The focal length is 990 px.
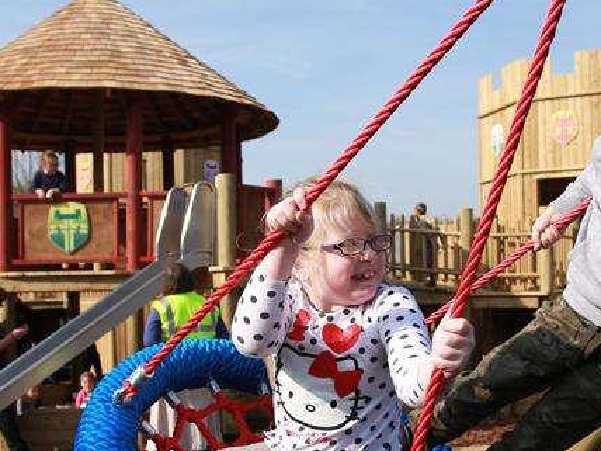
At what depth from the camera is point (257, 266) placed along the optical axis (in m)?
2.44

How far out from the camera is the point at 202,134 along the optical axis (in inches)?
607

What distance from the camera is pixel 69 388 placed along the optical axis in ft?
44.0

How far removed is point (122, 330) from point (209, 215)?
5.18 ft

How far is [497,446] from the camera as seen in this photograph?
9.51 ft

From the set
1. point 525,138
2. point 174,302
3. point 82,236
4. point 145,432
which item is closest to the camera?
point 145,432

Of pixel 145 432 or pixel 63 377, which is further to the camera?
pixel 63 377

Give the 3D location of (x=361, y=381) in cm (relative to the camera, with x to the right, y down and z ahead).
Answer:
(15, 39, 249)

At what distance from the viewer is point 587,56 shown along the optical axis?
19558 millimetres

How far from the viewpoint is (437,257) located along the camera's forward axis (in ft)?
46.1

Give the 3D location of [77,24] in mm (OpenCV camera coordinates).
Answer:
(-2886, -2592, 13138)

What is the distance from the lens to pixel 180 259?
10.6 meters

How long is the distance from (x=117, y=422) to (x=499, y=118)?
19633 millimetres

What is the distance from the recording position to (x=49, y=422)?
30.8 feet

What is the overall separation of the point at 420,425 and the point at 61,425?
26.0 feet

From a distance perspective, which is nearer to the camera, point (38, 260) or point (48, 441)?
point (48, 441)

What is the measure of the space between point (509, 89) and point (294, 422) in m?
19.2

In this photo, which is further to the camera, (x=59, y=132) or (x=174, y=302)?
(x=59, y=132)

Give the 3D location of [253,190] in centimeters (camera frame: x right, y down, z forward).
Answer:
(-56, -41, 1193)

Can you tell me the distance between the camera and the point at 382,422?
2.52 m

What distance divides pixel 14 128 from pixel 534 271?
321 inches

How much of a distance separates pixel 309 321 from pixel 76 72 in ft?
33.0

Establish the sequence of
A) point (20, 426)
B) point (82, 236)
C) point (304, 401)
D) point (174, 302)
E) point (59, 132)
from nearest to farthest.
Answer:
point (304, 401)
point (174, 302)
point (20, 426)
point (82, 236)
point (59, 132)
